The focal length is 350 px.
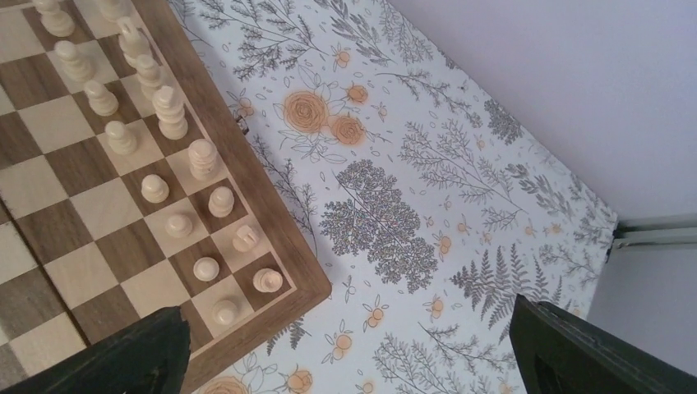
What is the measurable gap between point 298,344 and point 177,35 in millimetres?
248

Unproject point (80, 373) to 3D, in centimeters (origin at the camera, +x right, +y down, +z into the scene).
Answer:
(-4.7, 3.0, 6.1)

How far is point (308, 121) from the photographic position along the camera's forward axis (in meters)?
0.31

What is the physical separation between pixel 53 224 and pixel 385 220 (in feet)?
0.78

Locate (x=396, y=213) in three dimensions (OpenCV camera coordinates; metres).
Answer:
(0.042, 0.012, 0.323)

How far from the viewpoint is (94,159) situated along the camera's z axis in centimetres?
22.3

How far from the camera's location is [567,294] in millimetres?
382

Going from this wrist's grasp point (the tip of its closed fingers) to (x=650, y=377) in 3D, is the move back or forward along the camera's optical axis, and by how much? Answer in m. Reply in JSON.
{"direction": "back", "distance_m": 0.038}

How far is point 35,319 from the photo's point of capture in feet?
0.66

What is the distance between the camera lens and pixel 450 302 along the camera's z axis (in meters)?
0.33

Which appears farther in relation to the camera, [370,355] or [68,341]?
[370,355]

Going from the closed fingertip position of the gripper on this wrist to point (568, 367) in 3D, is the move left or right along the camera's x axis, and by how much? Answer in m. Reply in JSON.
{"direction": "right", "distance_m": 0.045}

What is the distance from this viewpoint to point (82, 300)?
8.21 inches

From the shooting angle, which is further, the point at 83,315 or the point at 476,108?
the point at 476,108

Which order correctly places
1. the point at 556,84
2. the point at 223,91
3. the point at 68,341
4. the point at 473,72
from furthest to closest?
the point at 473,72, the point at 556,84, the point at 223,91, the point at 68,341

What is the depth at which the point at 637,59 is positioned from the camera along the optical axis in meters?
0.29

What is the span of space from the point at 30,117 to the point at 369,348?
28.6cm

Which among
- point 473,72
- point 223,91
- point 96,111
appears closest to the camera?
point 96,111

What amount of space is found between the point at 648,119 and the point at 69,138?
1.543 ft

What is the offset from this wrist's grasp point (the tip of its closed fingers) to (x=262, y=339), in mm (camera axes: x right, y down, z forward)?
(-62, 62, 147)

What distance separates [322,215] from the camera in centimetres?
29.8

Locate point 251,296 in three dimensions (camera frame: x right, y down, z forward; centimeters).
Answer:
(-6.8, 6.7, 24.3)

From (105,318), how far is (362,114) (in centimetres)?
24.9

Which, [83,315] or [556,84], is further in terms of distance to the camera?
[556,84]

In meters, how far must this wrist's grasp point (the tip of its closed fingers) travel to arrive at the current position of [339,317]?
0.20

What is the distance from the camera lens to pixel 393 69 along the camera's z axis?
0.35m

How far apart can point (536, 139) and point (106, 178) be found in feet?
1.37
